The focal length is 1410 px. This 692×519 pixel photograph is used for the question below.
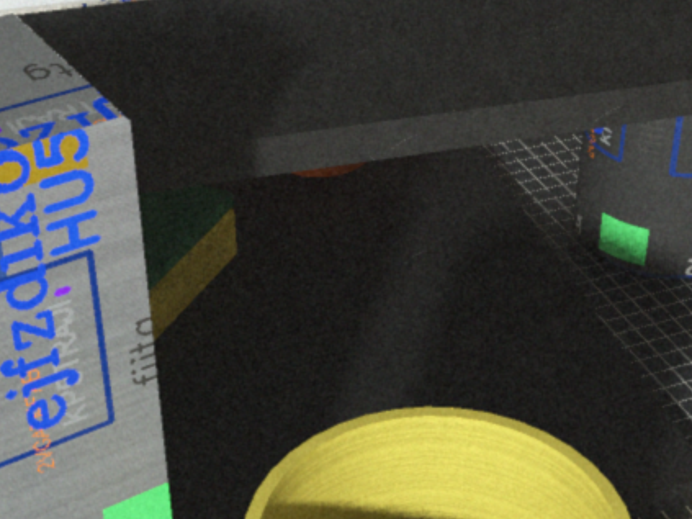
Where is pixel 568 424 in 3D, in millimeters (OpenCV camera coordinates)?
(72, 54, 457)

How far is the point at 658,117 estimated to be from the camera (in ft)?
1.161

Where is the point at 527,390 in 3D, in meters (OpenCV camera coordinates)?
(0.061, 0.044, 0.472)

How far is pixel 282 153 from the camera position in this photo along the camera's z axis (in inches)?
13.00

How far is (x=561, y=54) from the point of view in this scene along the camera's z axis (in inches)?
14.25

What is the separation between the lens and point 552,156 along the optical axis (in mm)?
620

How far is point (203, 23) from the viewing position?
378mm

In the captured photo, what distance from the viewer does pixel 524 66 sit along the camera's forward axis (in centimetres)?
35.7

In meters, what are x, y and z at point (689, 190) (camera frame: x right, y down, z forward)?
(0.126, -0.025, 0.513)

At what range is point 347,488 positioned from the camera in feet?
1.035

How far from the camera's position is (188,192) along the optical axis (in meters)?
0.524

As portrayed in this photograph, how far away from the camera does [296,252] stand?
0.540 m
